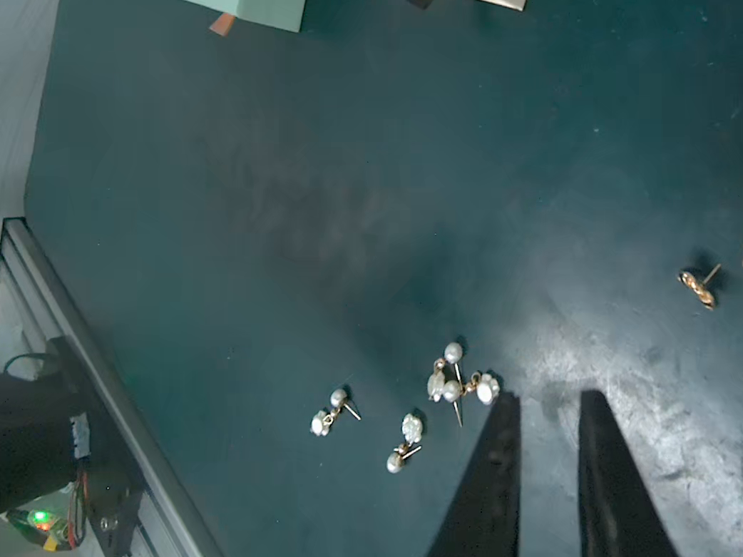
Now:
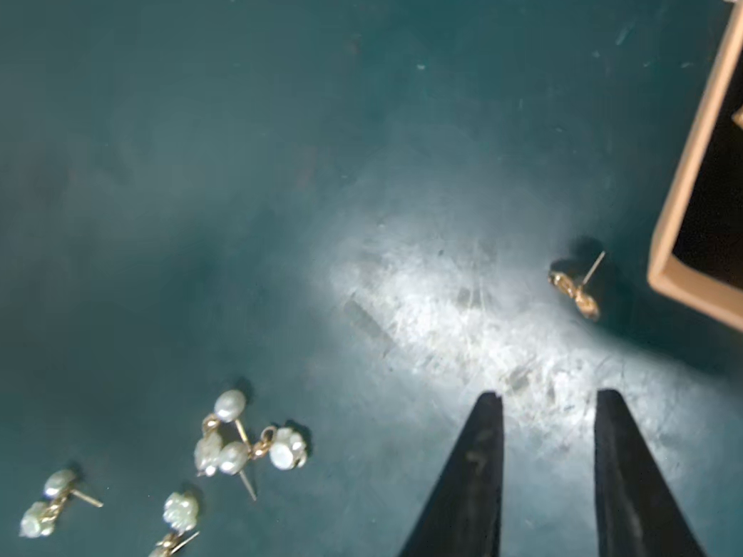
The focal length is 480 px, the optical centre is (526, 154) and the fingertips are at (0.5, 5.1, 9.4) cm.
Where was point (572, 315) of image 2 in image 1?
[695, 305]
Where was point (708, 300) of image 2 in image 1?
out of view
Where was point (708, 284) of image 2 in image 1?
out of view
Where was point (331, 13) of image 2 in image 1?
[538, 96]
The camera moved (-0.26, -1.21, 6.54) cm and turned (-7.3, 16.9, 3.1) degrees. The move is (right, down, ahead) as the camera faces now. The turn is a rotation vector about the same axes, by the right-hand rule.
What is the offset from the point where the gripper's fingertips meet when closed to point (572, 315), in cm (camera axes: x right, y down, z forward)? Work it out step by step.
In image 1: (695, 305)
Lens distortion: small
Without the rotation = (695, 305) rotated by (7.3, -16.9, -3.1) degrees = (550, 228)
Parallax in y = 228 − 315 = -87 px
Pixels from centre = 228 − 154 = 74 px
Depth = (focal length × move down − pixels from centre × move ahead) ÷ parallax = (480 × (-1.21) − 74 × 6.54) ÷ (-87) = (-580.8 − 483.96) ÷ (-87) = -1064.76 ÷ (-87) = 12.2 cm
Right of the camera ≈ 1.2 cm
Down from the camera ≈ 3.8 cm
Offset = (right, down, depth) − fingertips = (1.2, 3.8, 12.2) − (0.5, 5.1, 9.4) = (0.7, -1.3, 2.8) cm
Would the fingertips close on that exact spot? no
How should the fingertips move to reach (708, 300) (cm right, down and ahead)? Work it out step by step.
In image 1: out of view, so can't triangulate
Depth ≈ 8.3 cm
Right of the camera = (x − centre x) × depth ÷ focal length = (708 − 526) × 8.3 ÷ 480 = 3.1 cm
Down from the camera = (y − centre y) × depth ÷ focal length = (300 − 154) × 8.3 ÷ 480 = 2.5 cm
Offset = (right, down, depth) − fingertips = (3.1, 2.5, 8.3) − (0.5, 5.1, 9.4) = (2.6, -2.6, -1.1) cm
Would the fingertips close on that exact spot? no
